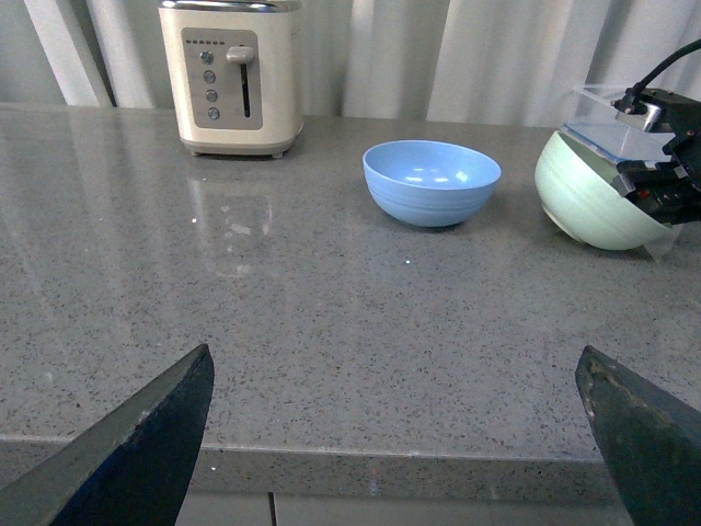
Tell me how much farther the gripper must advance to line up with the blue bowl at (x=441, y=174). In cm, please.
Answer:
Roughly 39.2 centimeters
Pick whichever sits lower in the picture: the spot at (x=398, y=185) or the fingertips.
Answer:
The fingertips
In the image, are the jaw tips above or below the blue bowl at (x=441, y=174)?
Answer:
Below
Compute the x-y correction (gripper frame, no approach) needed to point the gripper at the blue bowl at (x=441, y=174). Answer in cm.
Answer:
9.3 centimeters to the right, 8.1 centimeters down
